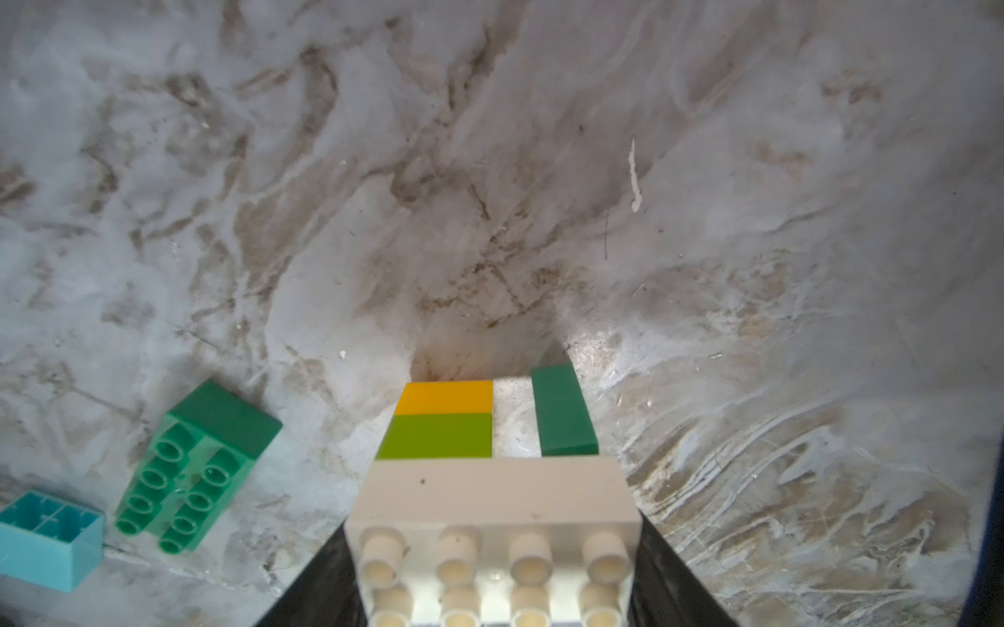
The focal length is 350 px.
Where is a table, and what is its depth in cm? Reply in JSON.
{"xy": [488, 162], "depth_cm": 10.1}
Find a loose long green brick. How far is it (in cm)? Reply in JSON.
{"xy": [206, 451], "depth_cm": 12.2}
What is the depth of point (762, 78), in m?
0.092
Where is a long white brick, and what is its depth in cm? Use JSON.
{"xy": [488, 488], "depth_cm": 8.0}
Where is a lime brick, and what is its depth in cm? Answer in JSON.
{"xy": [437, 433], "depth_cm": 10.1}
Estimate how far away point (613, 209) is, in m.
0.106
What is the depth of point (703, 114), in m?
0.096
